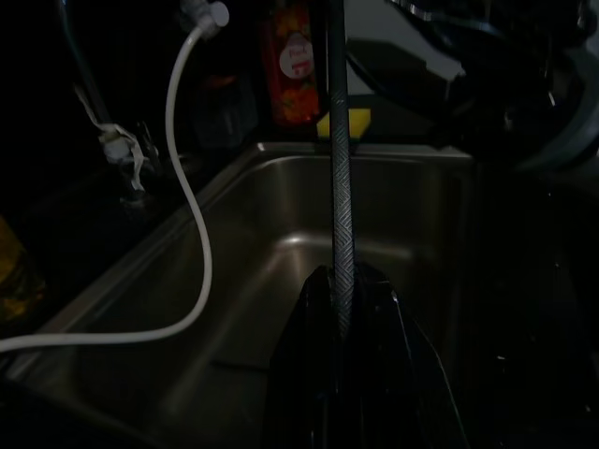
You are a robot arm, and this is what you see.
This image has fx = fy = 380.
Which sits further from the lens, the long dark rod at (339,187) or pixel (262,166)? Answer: pixel (262,166)
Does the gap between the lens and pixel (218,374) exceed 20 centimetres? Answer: yes
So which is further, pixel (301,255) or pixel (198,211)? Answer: pixel (301,255)
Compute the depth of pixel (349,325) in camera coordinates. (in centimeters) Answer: about 8.3 centimetres
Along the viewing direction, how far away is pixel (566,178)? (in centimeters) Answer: about 20.1 centimetres
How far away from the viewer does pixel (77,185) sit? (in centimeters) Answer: about 49.4 centimetres
